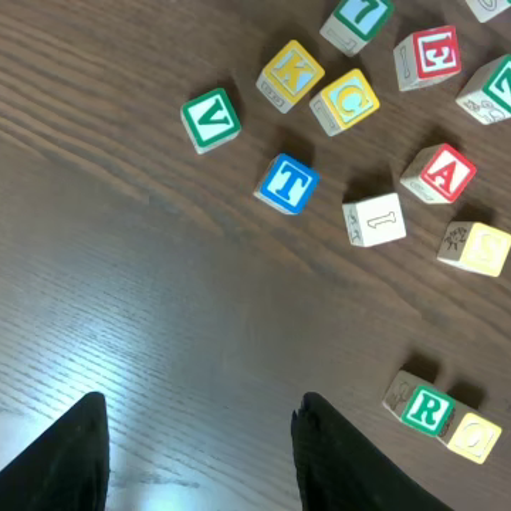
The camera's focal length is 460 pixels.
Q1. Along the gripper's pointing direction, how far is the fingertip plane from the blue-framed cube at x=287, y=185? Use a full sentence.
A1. In the pointing direction, the distance still to close between the jaws and the blue-framed cube at x=287, y=185 is 219 millimeters.

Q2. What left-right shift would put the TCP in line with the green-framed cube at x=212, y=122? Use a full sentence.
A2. The left-right offset of the green-framed cube at x=212, y=122 with respect to the end effector is 9 millimeters right.

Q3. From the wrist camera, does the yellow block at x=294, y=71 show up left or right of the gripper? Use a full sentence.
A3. In this image, the yellow block at x=294, y=71 sits on the gripper's right.

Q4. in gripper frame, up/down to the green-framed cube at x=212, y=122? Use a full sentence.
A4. In the wrist view, the vertical jog that puts the tool tip in line with the green-framed cube at x=212, y=122 is 19 millimeters up.

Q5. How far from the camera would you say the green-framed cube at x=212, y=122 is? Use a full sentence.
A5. The green-framed cube at x=212, y=122 has a depth from the camera of 295 millimeters.

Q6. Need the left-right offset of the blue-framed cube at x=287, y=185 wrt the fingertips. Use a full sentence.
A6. I need to move sideways to line up with the blue-framed cube at x=287, y=185, and the move is 58 millimeters right.

